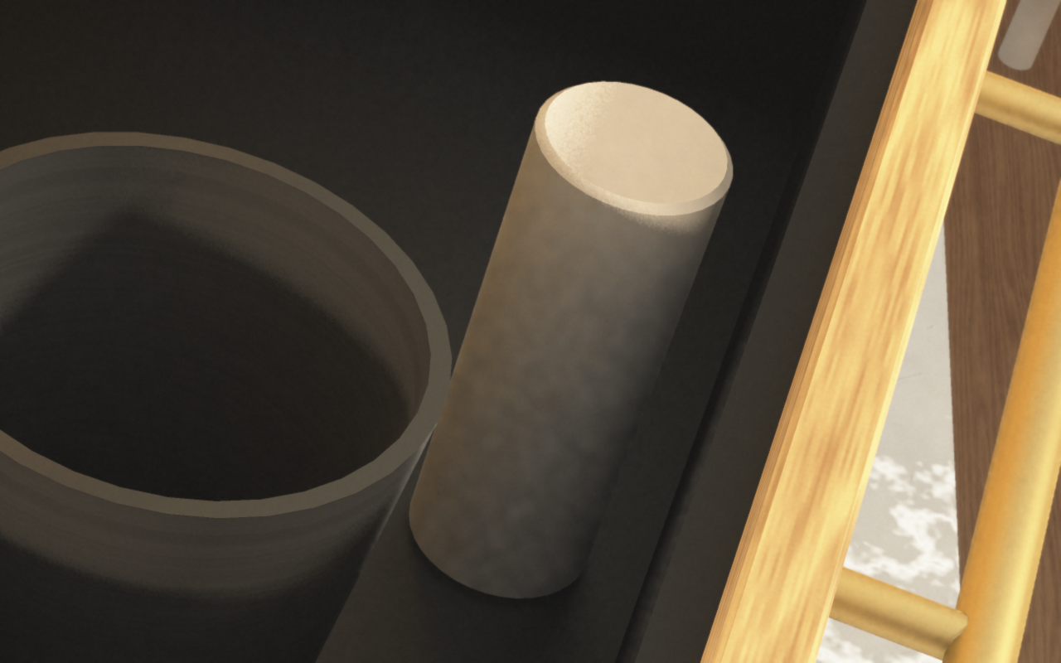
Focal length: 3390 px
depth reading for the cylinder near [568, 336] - 21.2 in
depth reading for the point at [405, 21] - 27.4 in
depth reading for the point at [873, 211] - 19.0 in
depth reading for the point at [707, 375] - 25.1 in
